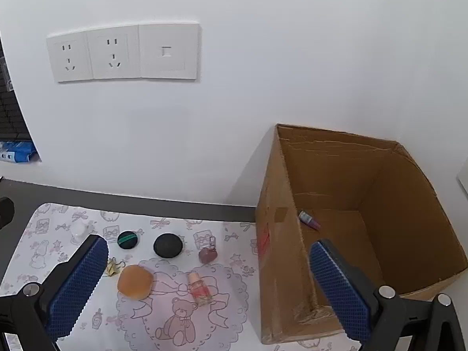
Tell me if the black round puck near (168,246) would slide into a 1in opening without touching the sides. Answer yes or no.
no
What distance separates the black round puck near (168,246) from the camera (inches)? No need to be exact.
about 17in
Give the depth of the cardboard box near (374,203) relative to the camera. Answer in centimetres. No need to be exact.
about 43cm
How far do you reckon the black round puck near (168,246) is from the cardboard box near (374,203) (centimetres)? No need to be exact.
about 44cm
